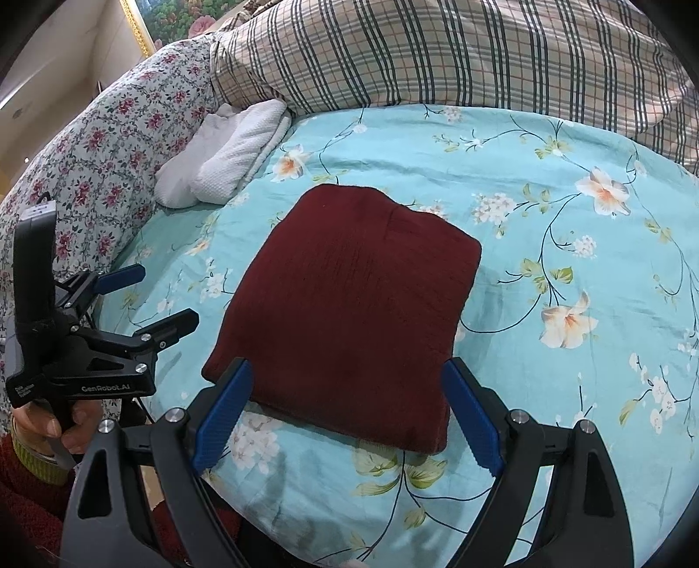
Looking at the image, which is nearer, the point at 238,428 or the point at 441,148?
the point at 238,428

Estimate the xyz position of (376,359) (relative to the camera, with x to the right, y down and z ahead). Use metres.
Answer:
(0.023, 0.055, 0.199)

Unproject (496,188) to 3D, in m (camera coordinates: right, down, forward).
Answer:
(0.218, -0.143, 0.327)

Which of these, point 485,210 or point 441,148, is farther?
point 441,148

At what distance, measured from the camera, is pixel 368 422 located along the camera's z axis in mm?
180

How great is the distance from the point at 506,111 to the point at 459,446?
519 millimetres

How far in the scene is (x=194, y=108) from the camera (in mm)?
556

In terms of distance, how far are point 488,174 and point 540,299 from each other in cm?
21.8

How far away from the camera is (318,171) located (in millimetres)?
468

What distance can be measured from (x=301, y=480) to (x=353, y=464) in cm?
5.1

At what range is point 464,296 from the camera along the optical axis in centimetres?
21.5

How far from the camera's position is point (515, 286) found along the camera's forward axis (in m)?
0.245

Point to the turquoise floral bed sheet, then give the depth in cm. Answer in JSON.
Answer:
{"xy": [568, 219], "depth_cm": 25.5}

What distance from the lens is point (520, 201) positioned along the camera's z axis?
30.5 centimetres

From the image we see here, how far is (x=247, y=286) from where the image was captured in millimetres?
258

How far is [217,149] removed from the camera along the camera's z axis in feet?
1.811

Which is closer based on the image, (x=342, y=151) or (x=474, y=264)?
(x=474, y=264)

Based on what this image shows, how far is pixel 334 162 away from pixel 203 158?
0.354 metres
